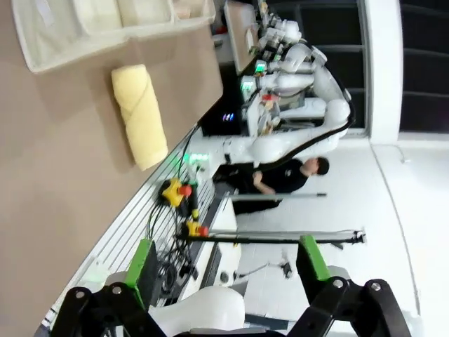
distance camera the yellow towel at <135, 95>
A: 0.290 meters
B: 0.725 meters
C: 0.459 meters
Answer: C
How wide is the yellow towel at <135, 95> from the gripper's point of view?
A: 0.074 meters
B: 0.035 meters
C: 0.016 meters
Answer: A
